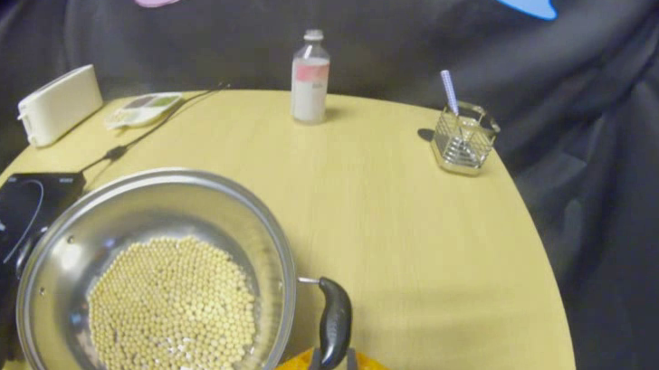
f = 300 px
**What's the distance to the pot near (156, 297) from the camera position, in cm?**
23.0 centimeters

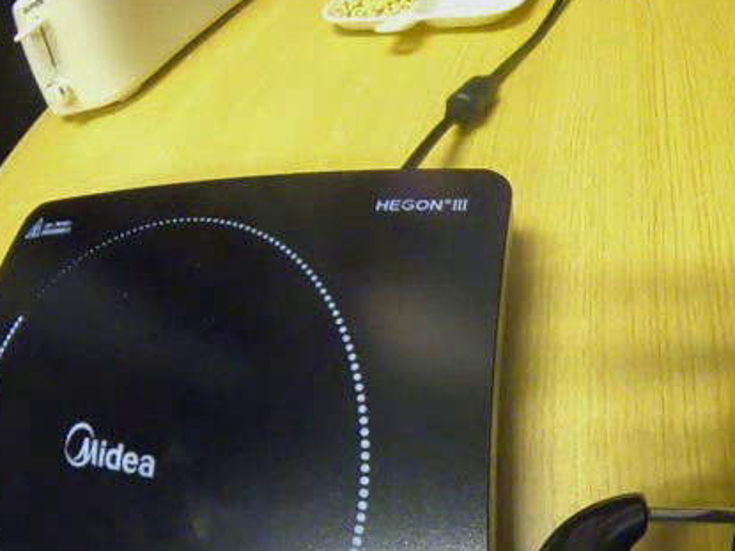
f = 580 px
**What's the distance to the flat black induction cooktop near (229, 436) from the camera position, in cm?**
15.9 centimeters

